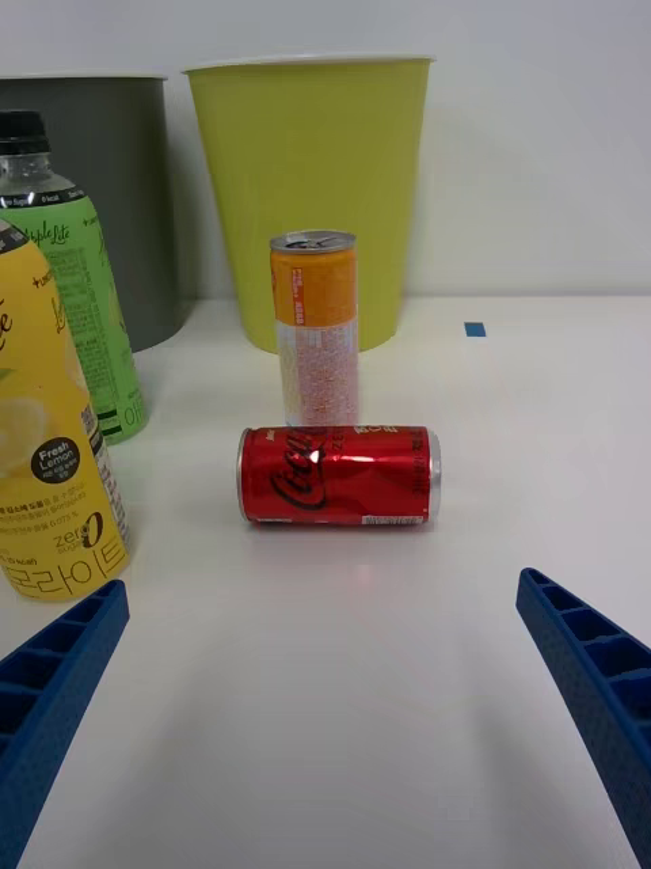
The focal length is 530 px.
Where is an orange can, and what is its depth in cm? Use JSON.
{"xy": [316, 326], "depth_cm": 31.5}
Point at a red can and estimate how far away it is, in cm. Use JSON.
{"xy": [339, 477], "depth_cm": 27.1}
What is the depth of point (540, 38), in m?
0.47
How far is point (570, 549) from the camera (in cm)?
27.8
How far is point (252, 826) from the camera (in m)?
0.18
